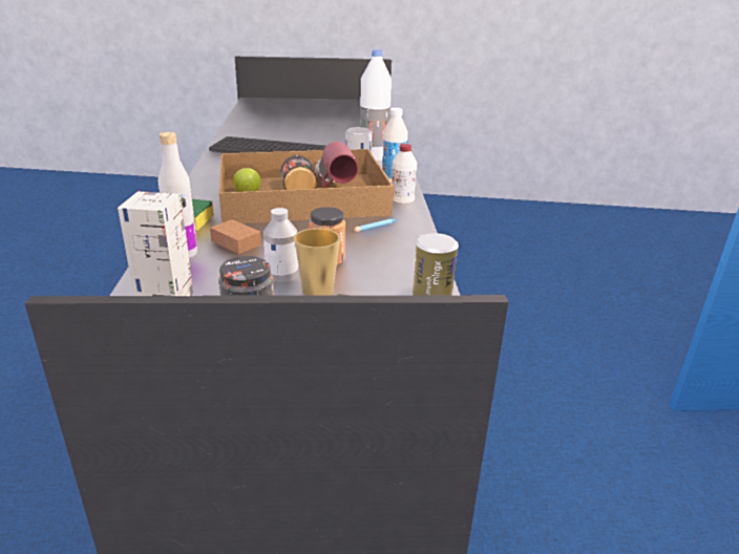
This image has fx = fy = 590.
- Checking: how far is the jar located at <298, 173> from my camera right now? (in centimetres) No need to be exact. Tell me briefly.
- The depth of the jar located at <298, 173> is 144 cm.
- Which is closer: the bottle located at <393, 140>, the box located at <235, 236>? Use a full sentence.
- Out of the bottle located at <393, 140> and the box located at <235, 236>, closest to the camera is the box.
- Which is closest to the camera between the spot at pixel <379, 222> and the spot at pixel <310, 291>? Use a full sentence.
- Comparing the spot at pixel <379, 222> and the spot at pixel <310, 291>, the smaller distance from the camera belongs to the spot at pixel <310, 291>.
